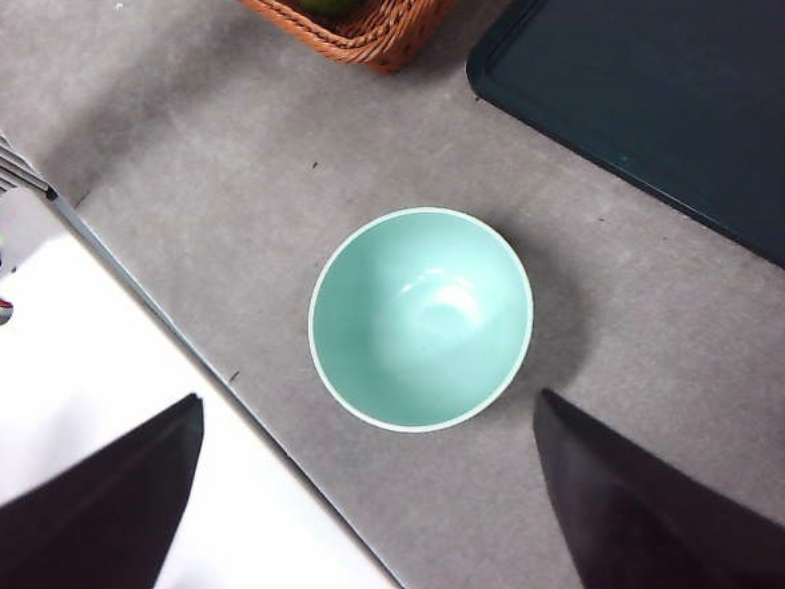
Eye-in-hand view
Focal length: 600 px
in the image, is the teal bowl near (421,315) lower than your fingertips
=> no
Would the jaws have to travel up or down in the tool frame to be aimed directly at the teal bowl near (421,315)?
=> down
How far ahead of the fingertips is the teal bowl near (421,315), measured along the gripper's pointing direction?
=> 0.227 m
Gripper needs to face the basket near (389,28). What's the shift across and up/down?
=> 0.013 m to the right / 0.074 m up
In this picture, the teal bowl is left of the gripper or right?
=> right
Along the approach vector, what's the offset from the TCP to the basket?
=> 0.302 m
